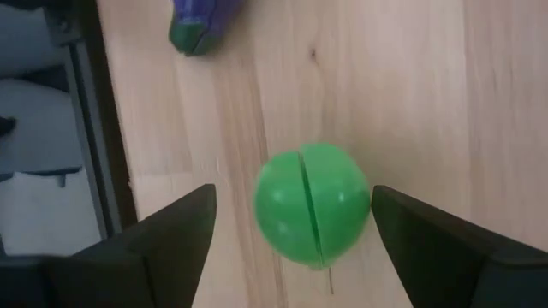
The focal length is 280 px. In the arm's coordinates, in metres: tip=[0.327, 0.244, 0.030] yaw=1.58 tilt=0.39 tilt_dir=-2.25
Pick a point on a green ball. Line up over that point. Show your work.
Green ball: at (312, 205)
Going straight down, the gripper lands at: (299, 200)
Offset right in the image ≈ 0.006 m
Offset up in the image ≈ -0.001 m
Image right, in the arm's axes = (cos(yaw), sin(yaw)) = (cos(1.58), sin(1.58)) = (-0.009, 1.000)
Image up, in the arm's axes = (-sin(yaw), cos(yaw)) = (-1.000, -0.009)
Move = offset right × image right + offset up × image up = 0.006 × (-0.009, 1.000) + (-0.001) × (-1.000, -0.009) = (0.001, 0.006) m
New position = tip + move = (0.327, 0.244) + (0.001, 0.006) = (0.328, 0.250) m
Distance to move = √(0.001² + 0.006²) = 0.006 m
Lined up already (within 0.02 m)? 0.006 < 0.02, so yes
